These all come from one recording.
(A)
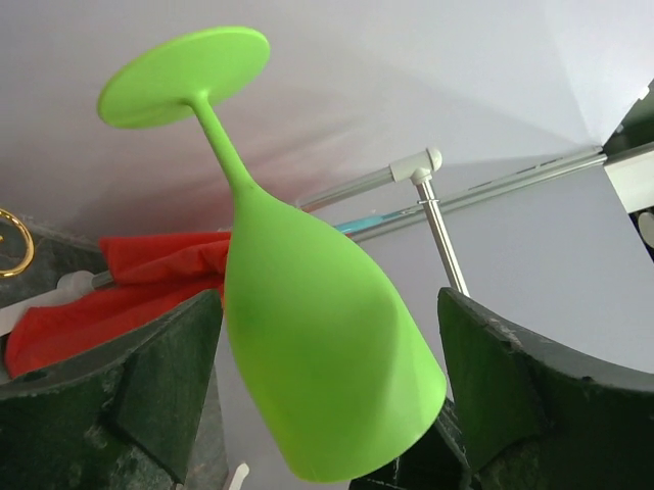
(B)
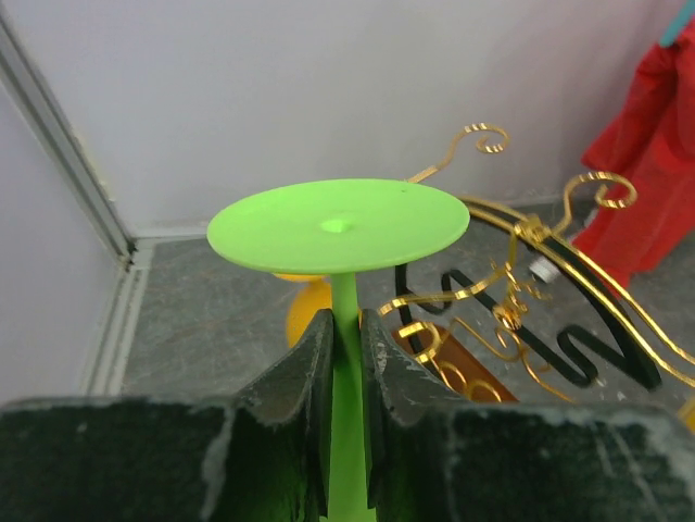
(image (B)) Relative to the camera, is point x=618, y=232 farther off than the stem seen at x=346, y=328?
yep

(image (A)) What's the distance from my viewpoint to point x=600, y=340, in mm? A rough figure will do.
772

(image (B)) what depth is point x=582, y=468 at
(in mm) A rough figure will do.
30

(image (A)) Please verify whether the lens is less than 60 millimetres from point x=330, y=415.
nope

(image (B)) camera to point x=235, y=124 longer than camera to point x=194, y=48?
yep

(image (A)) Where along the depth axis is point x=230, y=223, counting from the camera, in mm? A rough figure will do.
693

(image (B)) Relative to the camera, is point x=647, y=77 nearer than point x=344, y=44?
yep

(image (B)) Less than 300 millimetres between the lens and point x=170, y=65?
nope

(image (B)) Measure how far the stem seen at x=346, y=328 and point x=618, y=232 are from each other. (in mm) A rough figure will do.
509

